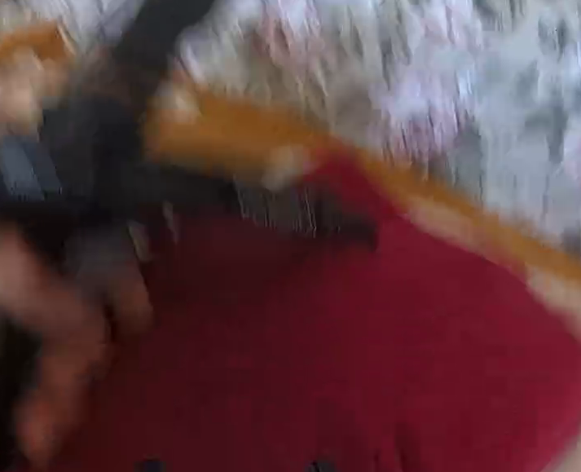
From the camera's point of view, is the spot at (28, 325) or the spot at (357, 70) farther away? the spot at (357, 70)
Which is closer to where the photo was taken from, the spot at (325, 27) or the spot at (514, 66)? I'd say the spot at (514, 66).
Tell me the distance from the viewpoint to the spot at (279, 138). Roughly 43.1 cm from the viewpoint.
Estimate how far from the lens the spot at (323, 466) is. Roughly 10.3 cm from the viewpoint.
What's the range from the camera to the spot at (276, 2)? Approximately 45.5 cm.
